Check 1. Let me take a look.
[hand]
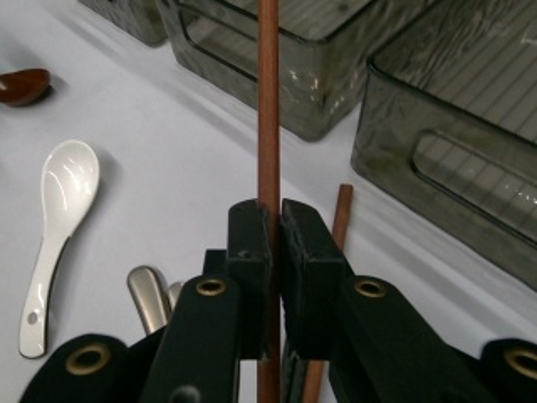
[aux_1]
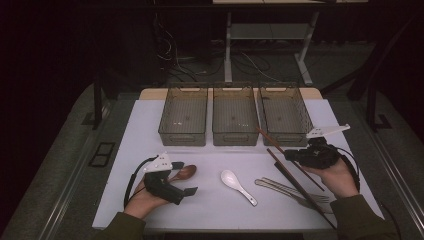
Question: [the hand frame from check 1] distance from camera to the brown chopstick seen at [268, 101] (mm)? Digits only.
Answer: 112

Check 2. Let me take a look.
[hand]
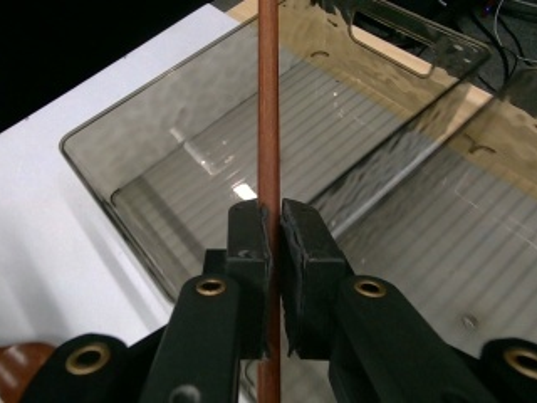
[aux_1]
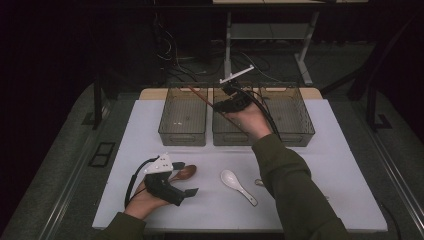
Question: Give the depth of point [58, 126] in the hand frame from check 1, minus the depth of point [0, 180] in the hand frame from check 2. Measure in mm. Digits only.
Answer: -45

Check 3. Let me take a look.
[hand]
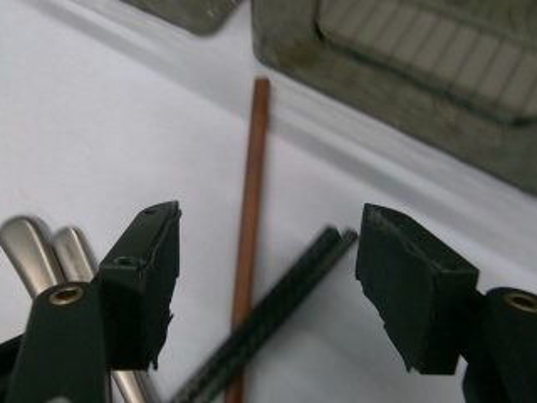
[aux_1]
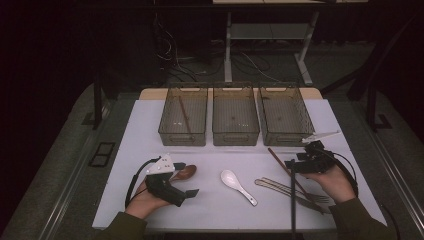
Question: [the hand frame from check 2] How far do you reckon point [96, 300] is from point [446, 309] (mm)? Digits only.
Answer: 240

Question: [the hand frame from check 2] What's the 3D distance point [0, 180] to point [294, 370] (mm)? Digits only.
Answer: 311

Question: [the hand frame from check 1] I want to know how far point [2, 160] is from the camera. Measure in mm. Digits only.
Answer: 262

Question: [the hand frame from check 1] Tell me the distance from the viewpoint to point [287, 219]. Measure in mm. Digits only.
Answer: 95

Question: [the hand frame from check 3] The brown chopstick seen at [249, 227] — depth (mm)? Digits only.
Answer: 150

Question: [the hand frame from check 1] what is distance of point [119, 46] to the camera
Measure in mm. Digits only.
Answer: 321

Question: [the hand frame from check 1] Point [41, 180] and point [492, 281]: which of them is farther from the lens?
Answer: point [41, 180]

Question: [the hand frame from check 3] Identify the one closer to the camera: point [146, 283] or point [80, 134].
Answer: point [146, 283]

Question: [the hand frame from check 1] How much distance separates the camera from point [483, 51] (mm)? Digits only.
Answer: 267

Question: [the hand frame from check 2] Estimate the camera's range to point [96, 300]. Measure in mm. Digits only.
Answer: 258

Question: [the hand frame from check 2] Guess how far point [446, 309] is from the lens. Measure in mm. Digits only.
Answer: 244

